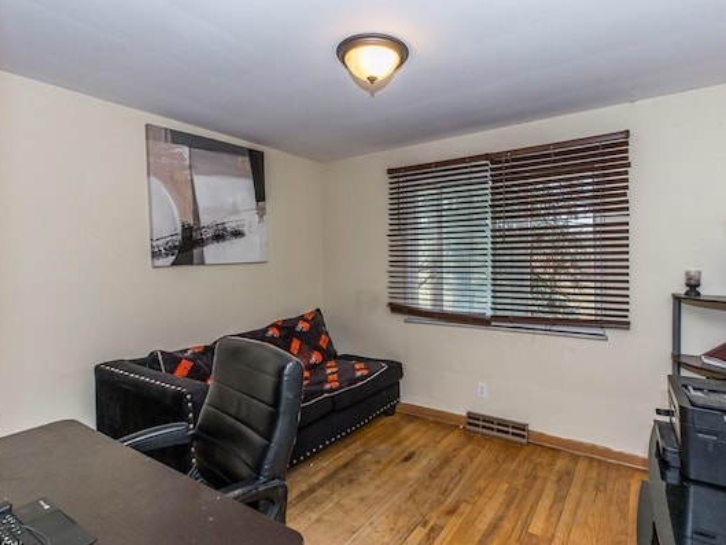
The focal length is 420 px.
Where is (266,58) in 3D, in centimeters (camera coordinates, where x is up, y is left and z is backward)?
(103, 46, -203)

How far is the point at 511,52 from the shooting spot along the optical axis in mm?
1933

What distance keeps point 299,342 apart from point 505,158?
7.01 ft

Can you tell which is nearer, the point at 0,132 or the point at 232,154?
the point at 0,132

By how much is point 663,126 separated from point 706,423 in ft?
6.44

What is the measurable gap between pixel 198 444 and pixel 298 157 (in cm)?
286

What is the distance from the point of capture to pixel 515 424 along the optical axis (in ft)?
9.87

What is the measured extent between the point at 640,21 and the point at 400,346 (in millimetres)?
2759

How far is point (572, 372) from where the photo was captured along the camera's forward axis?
9.21 ft

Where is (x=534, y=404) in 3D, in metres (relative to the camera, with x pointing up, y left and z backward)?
(-0.95, -1.24, -2.98)

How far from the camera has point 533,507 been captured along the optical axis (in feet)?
7.23

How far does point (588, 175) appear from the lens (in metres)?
2.67

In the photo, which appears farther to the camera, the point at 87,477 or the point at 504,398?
the point at 504,398

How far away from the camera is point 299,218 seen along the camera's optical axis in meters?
3.99

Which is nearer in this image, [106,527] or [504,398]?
[106,527]

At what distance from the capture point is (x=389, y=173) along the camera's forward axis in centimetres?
368

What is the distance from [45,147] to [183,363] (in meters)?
1.43

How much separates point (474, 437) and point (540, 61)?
8.22 feet

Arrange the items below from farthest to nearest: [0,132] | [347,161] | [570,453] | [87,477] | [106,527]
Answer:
[347,161] → [570,453] → [0,132] → [87,477] → [106,527]

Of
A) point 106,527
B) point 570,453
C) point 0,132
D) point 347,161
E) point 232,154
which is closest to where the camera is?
point 106,527

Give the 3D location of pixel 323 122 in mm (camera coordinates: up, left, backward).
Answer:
(1056, 275, -2970)

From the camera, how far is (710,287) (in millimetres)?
2330

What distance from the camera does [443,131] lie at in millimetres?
3153
